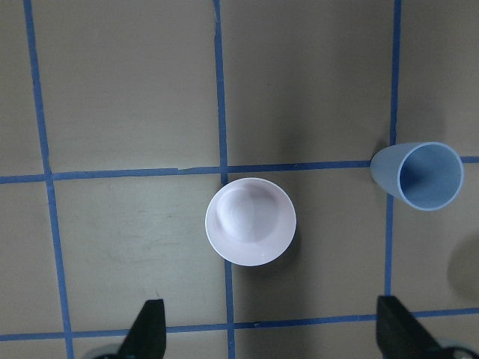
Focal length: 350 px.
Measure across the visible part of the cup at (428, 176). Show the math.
True span ≈ 10.6 cm
Edge pixels: (373, 176), (463, 176)
Apparent span = 463 - 373 = 90 px
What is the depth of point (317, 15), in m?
0.454
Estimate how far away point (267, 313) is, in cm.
51.8
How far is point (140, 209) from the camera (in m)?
0.484
